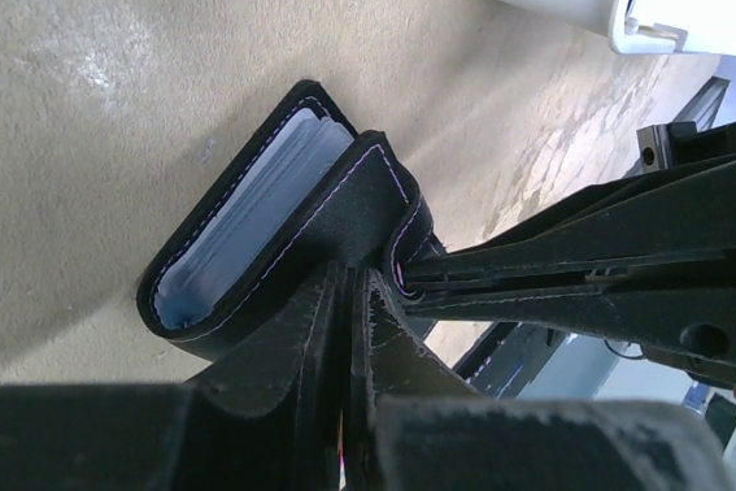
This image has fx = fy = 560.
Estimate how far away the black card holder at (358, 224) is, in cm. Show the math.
Real span ≈ 6.9 cm
Edges: (211, 359), (387, 143)
Span in pixels = √((387 - 211)² + (359 - 143)²) = 279 px
Depth = focal length · real span / span in pixels = 560 · 6.9 / 279 = 13.8 cm
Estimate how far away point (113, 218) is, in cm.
12.5
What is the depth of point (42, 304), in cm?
12.1
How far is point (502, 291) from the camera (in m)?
0.152
